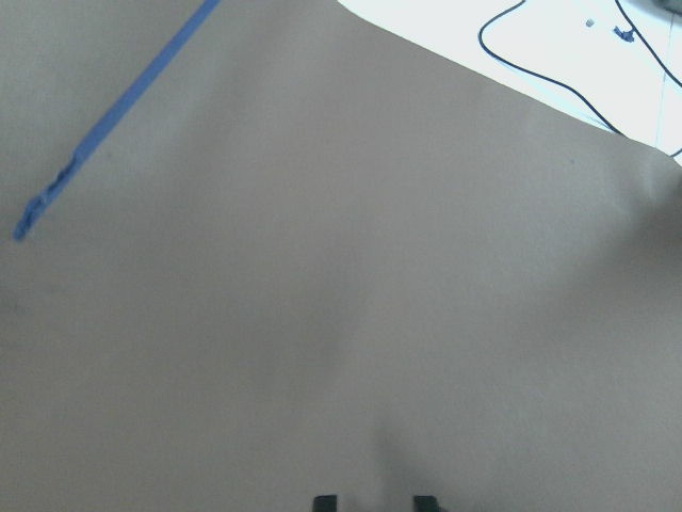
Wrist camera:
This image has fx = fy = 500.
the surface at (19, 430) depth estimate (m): 0.224
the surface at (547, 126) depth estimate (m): 0.361
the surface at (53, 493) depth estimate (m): 0.216
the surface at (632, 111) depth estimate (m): 0.535
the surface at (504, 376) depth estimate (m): 0.275
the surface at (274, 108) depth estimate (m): 0.325
